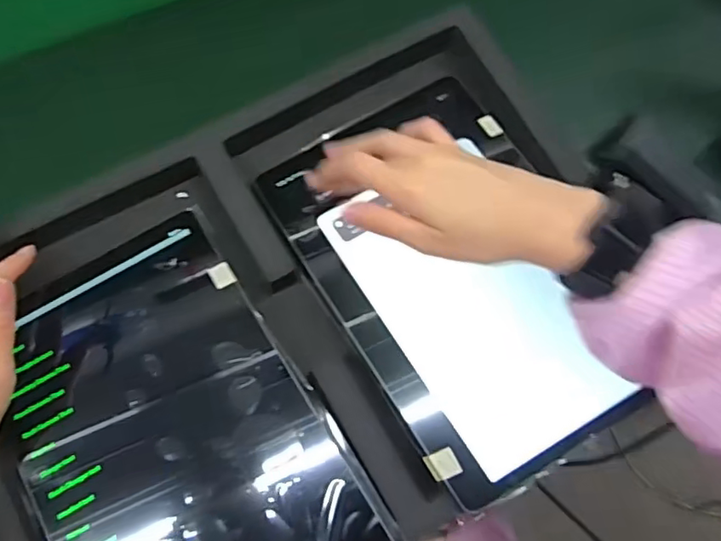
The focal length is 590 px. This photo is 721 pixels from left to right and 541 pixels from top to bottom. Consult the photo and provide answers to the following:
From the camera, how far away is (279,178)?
0.40m

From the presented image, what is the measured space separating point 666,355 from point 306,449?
19.7 centimetres

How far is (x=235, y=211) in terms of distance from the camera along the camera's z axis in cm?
37.7

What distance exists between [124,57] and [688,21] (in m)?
0.50

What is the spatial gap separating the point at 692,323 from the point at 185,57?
1.506 ft

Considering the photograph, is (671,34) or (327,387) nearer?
(327,387)

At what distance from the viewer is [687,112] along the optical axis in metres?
0.53

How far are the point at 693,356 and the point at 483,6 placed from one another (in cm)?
35.3

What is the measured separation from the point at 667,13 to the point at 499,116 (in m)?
0.26

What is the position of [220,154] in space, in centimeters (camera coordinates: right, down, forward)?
(-9.4, -7.5, 38.4)

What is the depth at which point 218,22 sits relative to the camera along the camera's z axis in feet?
1.79

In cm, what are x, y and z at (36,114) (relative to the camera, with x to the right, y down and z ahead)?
(-26.8, -12.7, 46.7)

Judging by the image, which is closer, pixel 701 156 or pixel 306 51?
pixel 701 156

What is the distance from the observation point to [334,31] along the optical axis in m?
0.56

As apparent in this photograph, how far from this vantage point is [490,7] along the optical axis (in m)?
0.53

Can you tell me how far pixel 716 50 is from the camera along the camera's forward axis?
0.54m

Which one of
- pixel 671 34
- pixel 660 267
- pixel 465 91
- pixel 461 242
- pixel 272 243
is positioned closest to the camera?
pixel 660 267

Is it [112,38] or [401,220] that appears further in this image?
[112,38]

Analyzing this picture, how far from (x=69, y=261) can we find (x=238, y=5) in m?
0.29

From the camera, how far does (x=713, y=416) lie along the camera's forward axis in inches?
12.15

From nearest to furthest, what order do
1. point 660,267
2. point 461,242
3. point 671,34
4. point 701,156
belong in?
point 660,267 < point 461,242 < point 701,156 < point 671,34

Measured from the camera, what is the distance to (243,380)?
0.35m

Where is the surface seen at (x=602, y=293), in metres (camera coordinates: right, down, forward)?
(0.121, 0.014, 0.313)
